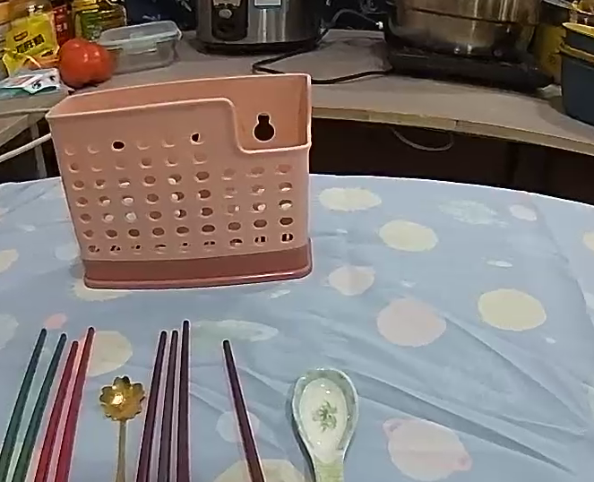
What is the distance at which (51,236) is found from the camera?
511 mm

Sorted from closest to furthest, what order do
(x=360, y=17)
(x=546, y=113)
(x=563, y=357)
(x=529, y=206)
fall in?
(x=563, y=357)
(x=529, y=206)
(x=546, y=113)
(x=360, y=17)

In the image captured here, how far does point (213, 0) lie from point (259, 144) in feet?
2.175

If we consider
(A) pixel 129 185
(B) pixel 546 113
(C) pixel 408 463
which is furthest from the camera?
(B) pixel 546 113

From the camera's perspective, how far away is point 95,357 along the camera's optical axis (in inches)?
14.03

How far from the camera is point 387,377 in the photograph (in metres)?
0.332

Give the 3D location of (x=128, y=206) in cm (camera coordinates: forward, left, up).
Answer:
(39.8, 12.4, 2.9)

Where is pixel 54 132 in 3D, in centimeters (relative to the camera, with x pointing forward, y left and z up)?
(37.3, 17.5, 8.7)

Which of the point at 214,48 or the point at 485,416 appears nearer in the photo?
the point at 485,416

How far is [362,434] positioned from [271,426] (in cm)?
5.2

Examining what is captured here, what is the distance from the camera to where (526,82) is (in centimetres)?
85.4

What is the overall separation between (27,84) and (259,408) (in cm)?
74.0

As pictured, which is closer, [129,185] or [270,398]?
[270,398]

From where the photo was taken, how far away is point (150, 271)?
0.425 meters

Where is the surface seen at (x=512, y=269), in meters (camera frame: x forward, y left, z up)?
(0.441, -0.179, -0.019)

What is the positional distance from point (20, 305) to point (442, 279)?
0.340m

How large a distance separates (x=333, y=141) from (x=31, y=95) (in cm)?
47.6

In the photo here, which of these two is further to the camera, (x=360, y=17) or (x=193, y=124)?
(x=360, y=17)

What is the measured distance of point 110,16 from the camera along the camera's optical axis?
1066 mm

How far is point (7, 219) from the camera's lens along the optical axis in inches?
21.73

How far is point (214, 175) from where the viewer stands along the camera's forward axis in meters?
0.387

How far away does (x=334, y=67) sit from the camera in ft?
3.057
